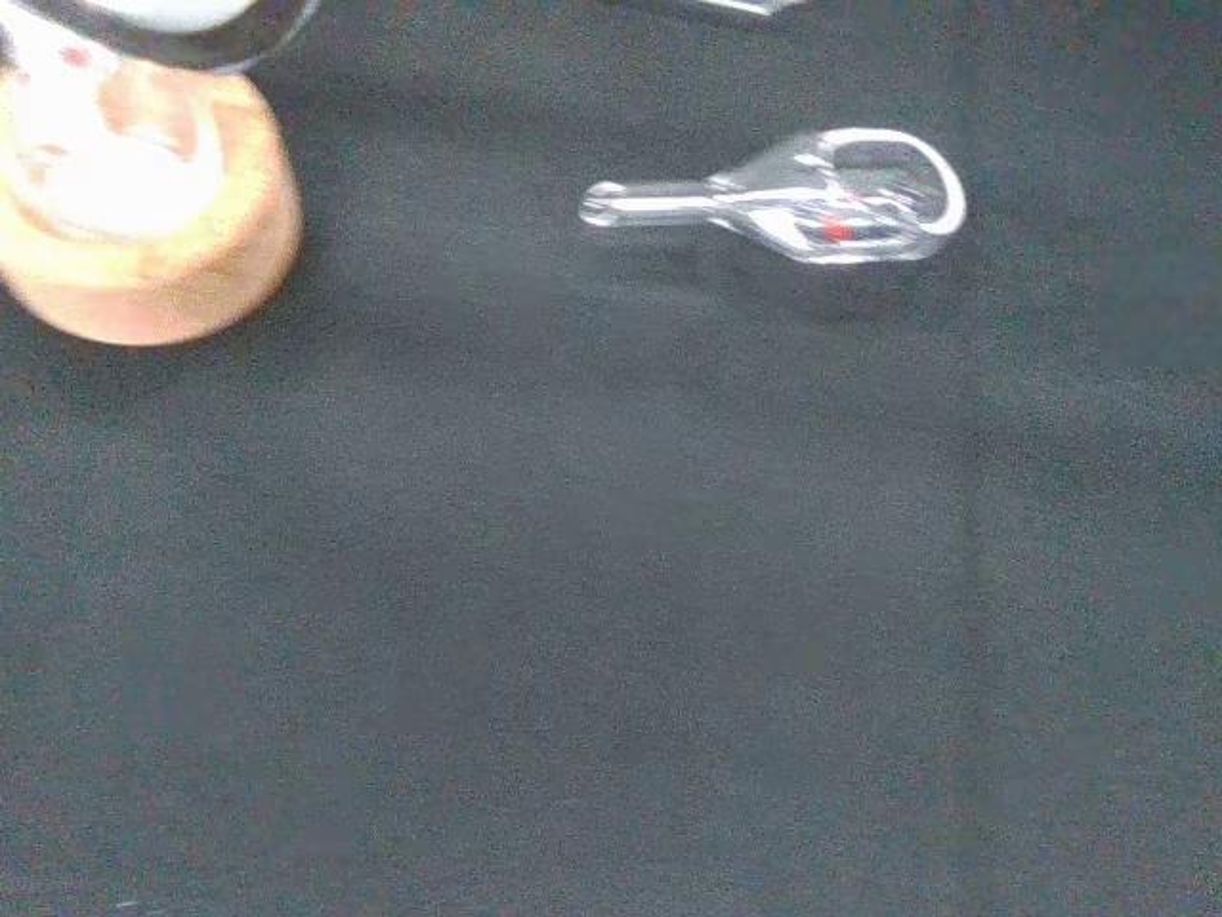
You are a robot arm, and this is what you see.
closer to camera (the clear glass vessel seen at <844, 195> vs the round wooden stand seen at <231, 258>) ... the round wooden stand
